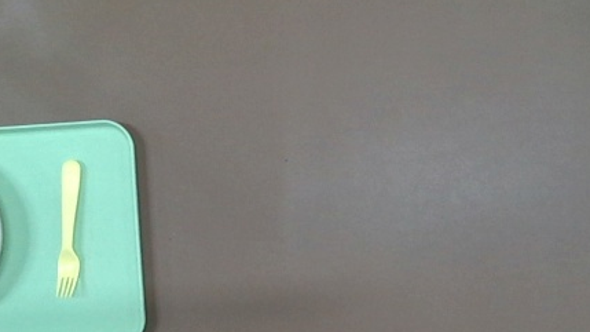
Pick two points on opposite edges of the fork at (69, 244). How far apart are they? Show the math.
True size ≈ 15.9 cm
Edges: (67, 297), (73, 161)
Apparent size = √((73 − 67)² + (297 − 161)²) = 136 px
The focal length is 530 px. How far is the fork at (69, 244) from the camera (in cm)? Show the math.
Distance = focal length × true size ÷ apparent size = 530 × 15.9 ÷ 136 = 62.0 cm
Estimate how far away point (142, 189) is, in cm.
62.1
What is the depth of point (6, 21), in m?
0.623
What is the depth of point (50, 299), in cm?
61.9
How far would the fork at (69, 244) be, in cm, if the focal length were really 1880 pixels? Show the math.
Distance = focal length × true size ÷ apparent size = 1880 × 15.9 ÷ 136 = 219.8 cm
